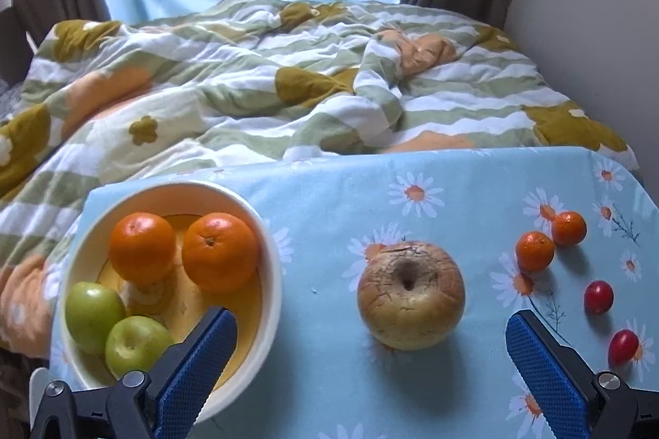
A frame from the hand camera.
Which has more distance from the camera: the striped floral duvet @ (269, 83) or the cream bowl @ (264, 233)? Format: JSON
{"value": "striped floral duvet"}
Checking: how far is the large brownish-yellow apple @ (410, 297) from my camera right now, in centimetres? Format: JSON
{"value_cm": 19.2}
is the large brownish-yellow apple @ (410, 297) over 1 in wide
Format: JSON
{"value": true}
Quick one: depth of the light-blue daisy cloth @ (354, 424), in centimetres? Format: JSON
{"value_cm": 19.3}
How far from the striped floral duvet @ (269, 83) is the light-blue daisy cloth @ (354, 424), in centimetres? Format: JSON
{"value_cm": 63.4}
